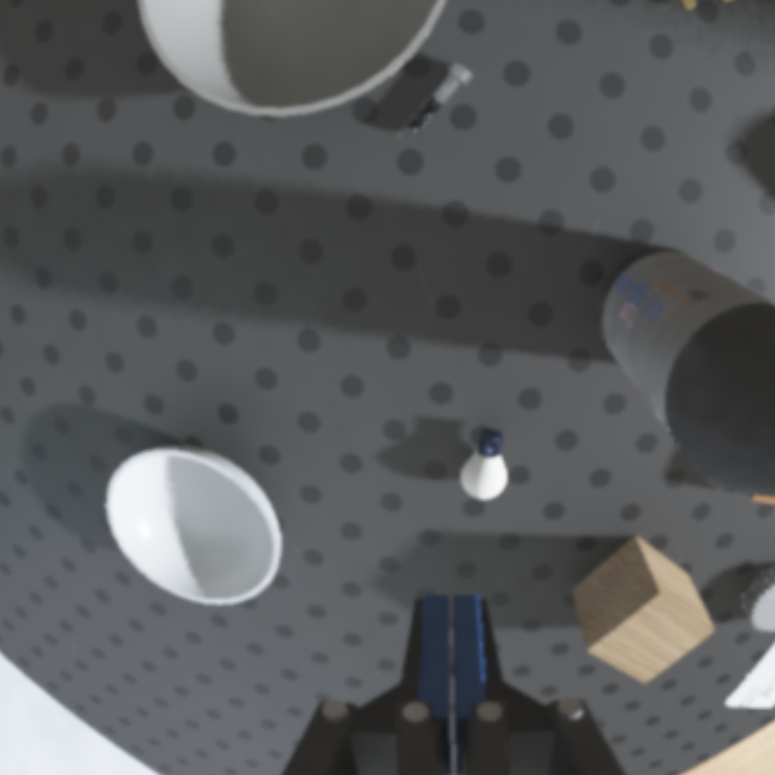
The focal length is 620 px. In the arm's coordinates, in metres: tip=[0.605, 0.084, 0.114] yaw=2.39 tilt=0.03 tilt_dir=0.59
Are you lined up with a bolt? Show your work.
Bolt: at (441, 94)
Spot straight below the gripper: (450, 360)
Offset right in the picture ≈ -0.004 m
Offset up in the picture ≈ 0.132 m
Picture right, in the arm's axes = (cos(yaw), sin(yaw)) = (cos(2.39), sin(2.39)) = (-0.731, 0.683)
Picture up, in the arm's axes = (-sin(yaw), cos(yaw)) = (-0.683, -0.731)
Move = offset right × picture right + offset up × picture up = -0.004 × (-0.731, 0.683) + 0.132 × (-0.683, -0.731) = (-0.087, -0.099) m
Goal = tip + move = (0.605, 0.084) + (-0.087, -0.099) = (0.518, -0.015) m
Distance to move = √((-0.087)² + (-0.099)²) = 0.132 m
Lined up (within 0.02 m)? 0.132 ≥ 0.02, so no
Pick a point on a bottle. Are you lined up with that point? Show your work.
Bottle: at (748, 389)
Spot straight below the gripper: (450, 360)
Offset right in the picture ≈ 0.088 m
Offset up in the picture ≈ 0.042 m (measured in the arm's xy plane; from this camera angle, the point appears below the landing spot)
Picture right, in the arm's axes = (cos(yaw), sin(yaw)) = (cos(2.39), sin(2.39)) = (-0.731, 0.683)
Picture up, in the arm's axes = (-sin(yaw), cos(yaw)) = (-0.683, -0.731)
Move = offset right × picture right + offset up × picture up = 0.088 × (-0.731, 0.683) + 0.042 × (-0.683, -0.731) = (-0.093, 0.029) m
Goal = tip + move = (0.605, 0.084) + (-0.093, 0.029) = (0.512, 0.113) m
Distance to move = √((-0.093)² + 0.029²) = 0.097 m
Lined up (within 0.02 m)? 0.097 ≥ 0.02, so no
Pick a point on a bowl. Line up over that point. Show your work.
Bowl: at (195, 523)
Spot straight below the gripper: (450, 360)
Offset right in the picture ≈ -0.157 m
Offset up in the picture ≈ -0.106 m
Picture right, in the arm's axes = (cos(yaw), sin(yaw)) = (cos(2.39), sin(2.39)) = (-0.731, 0.683)
Picture up, in the arm's axes = (-sin(yaw), cos(yaw)) = (-0.683, -0.731)
Move = offset right × picture right + offset up × picture up = -0.157 × (-0.731, 0.683) + (-0.106) × (-0.683, -0.731) = (0.187, -0.030) m
Goal = tip + move = (0.605, 0.084) + (0.187, -0.030) = (0.792, 0.054) m
Distance to move = √(0.187² + (-0.030)²) = 0.189 m
Already lined up (within 0.02 m)? 0.189 ≥ 0.02, so no
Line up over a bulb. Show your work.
Bulb: at (485, 467)
Spot straight below the gripper: (450, 360)
Offset right in the picture ≈ 0.017 m
Offset up in the picture ≈ -0.052 m
Picture right, in the arm's axes = (cos(yaw), sin(yaw)) = (cos(2.39), sin(2.39)) = (-0.731, 0.683)
Picture up, in the arm's axes = (-sin(yaw), cos(yaw)) = (-0.683, -0.731)
Move = offset right × picture right + offset up × picture up = 0.017 × (-0.731, 0.683) + (-0.052) × (-0.683, -0.731) = (0.023, 0.050) m
Goal = tip + move = (0.605, 0.084) + (0.023, 0.050) = (0.628, 0.134) m
Distance to move = √(0.023² + 0.050²) = 0.055 m
Already lined up (within 0.02 m)? 0.055 ≥ 0.02, so no
